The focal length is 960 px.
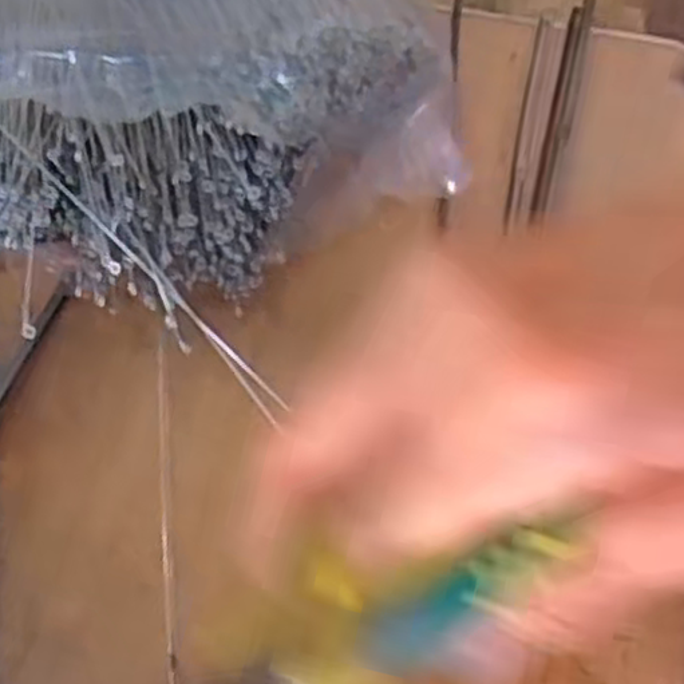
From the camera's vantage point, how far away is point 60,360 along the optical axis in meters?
0.31

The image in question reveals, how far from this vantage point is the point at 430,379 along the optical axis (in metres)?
0.19

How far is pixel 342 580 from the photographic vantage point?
0.619 ft

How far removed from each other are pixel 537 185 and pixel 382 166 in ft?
0.19

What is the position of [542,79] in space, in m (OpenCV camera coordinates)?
(0.076, -0.101, 0.404)

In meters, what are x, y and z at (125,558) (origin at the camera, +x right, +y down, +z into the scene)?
(-0.065, 0.065, 0.279)

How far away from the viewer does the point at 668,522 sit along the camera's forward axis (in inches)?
7.14

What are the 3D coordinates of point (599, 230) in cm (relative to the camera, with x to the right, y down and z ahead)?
(5.2, -2.2, 21.3)

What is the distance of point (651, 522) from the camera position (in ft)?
0.59

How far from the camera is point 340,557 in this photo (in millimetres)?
190

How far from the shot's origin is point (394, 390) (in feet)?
0.63

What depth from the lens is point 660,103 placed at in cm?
39.3

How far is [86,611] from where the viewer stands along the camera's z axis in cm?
26.9
